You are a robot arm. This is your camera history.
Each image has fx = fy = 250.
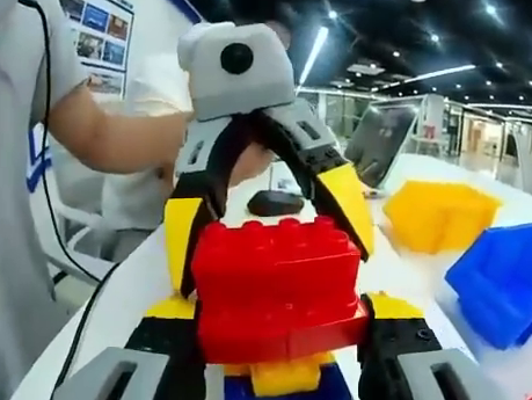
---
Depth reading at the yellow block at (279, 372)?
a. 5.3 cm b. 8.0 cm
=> b
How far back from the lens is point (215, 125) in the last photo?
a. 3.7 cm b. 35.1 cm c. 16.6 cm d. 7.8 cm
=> c
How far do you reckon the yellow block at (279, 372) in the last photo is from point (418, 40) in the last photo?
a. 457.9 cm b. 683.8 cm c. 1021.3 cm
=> a
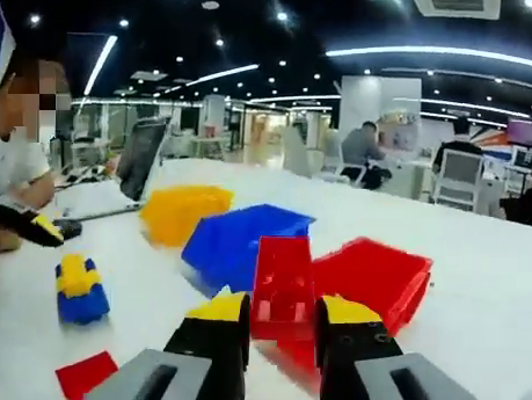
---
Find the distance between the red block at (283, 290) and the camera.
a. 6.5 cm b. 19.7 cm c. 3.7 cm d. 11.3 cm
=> d
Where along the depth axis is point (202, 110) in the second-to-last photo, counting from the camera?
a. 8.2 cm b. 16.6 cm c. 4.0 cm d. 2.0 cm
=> b
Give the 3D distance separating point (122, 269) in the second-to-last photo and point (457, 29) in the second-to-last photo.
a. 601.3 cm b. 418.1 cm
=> b
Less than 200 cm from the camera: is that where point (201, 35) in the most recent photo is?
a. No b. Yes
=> a
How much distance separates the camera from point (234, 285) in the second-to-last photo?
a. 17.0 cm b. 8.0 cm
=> b
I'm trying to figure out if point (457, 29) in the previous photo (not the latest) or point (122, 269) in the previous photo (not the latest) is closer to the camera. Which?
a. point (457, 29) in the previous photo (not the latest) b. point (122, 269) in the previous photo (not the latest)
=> b
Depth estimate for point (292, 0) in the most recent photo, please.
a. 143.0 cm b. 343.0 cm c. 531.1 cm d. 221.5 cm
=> d
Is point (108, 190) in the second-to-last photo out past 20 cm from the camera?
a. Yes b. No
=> a
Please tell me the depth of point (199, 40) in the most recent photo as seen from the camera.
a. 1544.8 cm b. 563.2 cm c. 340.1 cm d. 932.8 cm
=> c
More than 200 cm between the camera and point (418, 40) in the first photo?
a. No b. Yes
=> b
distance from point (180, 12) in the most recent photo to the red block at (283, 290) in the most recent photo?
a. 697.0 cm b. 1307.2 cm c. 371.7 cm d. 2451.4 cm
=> c
